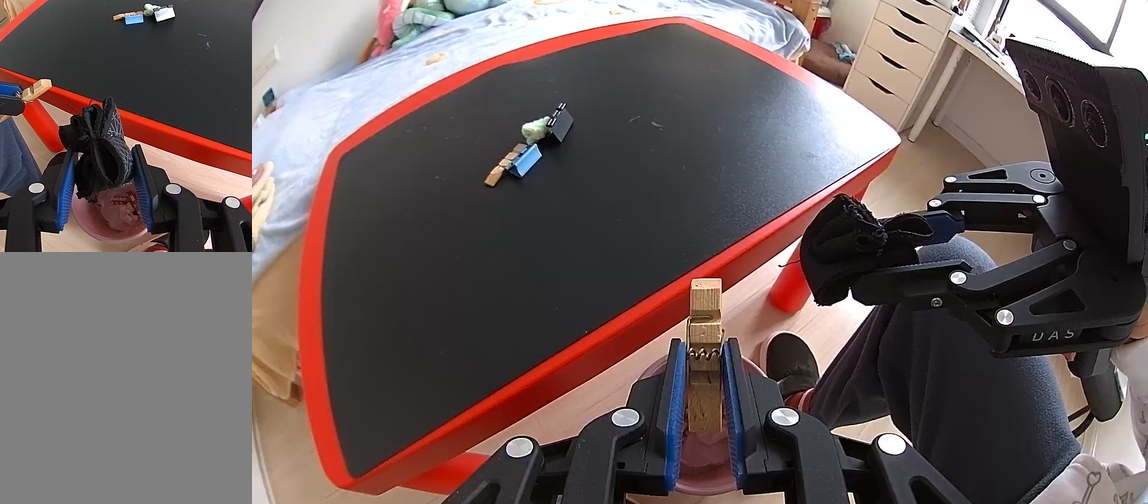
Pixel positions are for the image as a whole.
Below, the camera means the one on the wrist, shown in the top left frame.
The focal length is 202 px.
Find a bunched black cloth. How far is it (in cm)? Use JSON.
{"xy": [103, 148], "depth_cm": 10.0}
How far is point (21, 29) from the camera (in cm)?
39.0
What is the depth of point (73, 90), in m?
0.259
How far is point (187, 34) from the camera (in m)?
0.291
